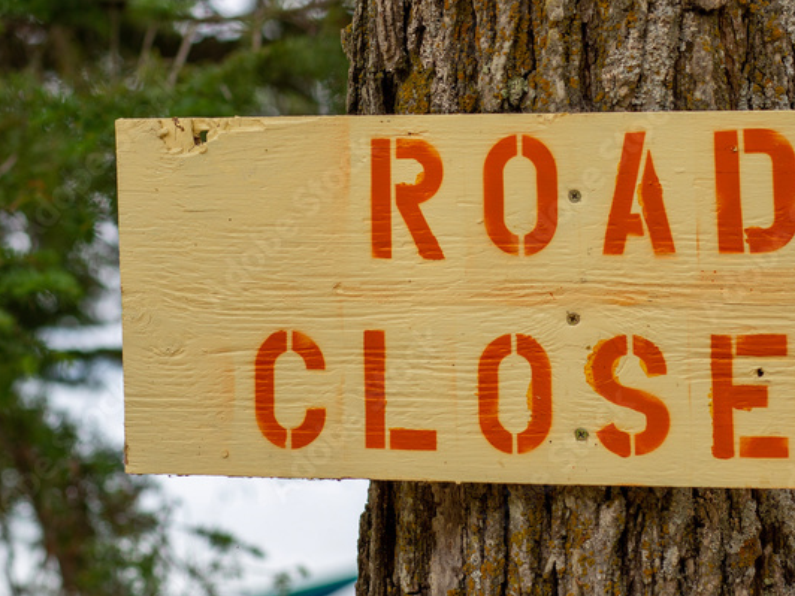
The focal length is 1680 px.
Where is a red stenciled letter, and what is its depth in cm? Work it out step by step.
Position in the image: (732, 191)
Opposite edges: (753, 129), (756, 253)
Size in the image = √((756 - 753)² + (253 - 129)²) = 124 px
Physical size ≈ 8.3 cm
Depth = focal length × physical size / size in the image = 1680 × 8.3 / 124 = 112.5 cm
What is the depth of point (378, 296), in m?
1.162
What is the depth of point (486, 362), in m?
1.144
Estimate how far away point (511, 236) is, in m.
1.144
